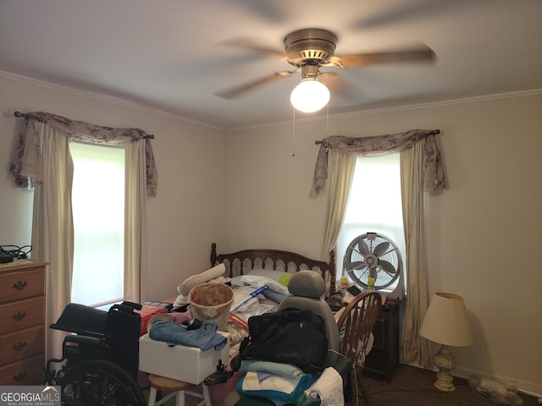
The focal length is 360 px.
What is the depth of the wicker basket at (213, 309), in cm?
229.7
